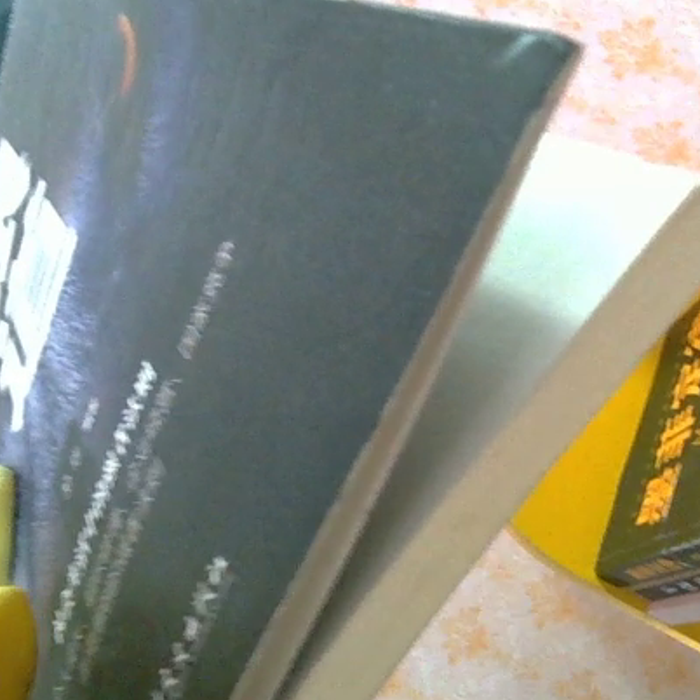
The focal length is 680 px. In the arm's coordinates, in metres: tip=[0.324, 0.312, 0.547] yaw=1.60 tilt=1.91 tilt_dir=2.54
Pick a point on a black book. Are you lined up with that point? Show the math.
Black book: pixel (246, 190)
Where the gripper would land if it went straight down: (373, 619)
Error right in the picture ≈ 0.033 m (measured parallel to the ground, though from here the point appears left of the landing spot)
Error up in the picture ≈ -0.032 m (measured parallel to the ground, though from here the point appears above the landing spot)
Picture right, in the arm's axes = (cos(yaw), sin(yaw)) = (cos(1.60), sin(1.60)) = (-0.029, 1.000)
Picture up, in the arm's axes = (-sin(yaw), cos(yaw)) = (-1.000, -0.029)
Move = error right × picture right + error up × picture up = 0.033 × (-0.029, 1.000) + (-0.032) × (-1.000, -0.029) = (0.031, 0.034) m
Target = tip + move = (0.324, 0.312) + (0.031, 0.034) = (0.355, 0.346) m
Length of the move = √(0.031² + 0.034²) = 0.046 m
Lined up (within 0.02 m)? 0.046 ≥ 0.02, so no
